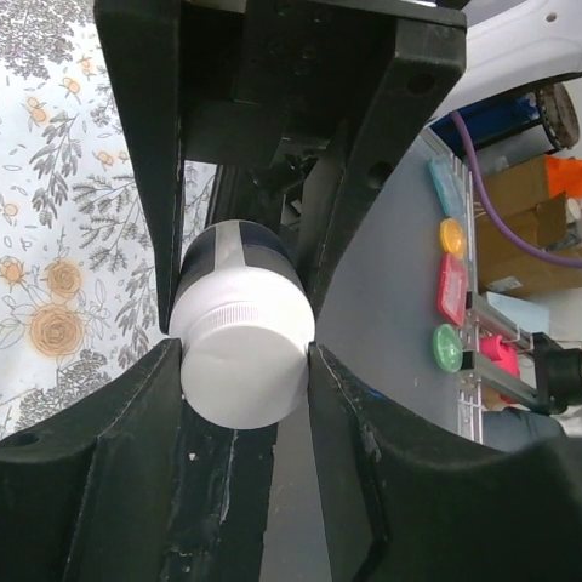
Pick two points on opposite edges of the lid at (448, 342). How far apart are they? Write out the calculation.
Real size ≈ 7.3 cm
Opposite edges: (448, 324), (448, 371)
Size in the image = 371 − 324 = 47 px
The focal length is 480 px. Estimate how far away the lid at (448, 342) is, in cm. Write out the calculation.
Distance from the camera = focal length × real size / size in the image = 480 × 7.3 / 47 = 74.6 cm
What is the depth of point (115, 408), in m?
0.090
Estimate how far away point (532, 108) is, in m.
2.303
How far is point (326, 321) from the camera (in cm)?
57.7
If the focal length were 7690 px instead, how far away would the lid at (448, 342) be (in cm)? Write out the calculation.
Distance from the camera = focal length × real size / size in the image = 7690 × 7.3 / 47 = 1194.4 cm
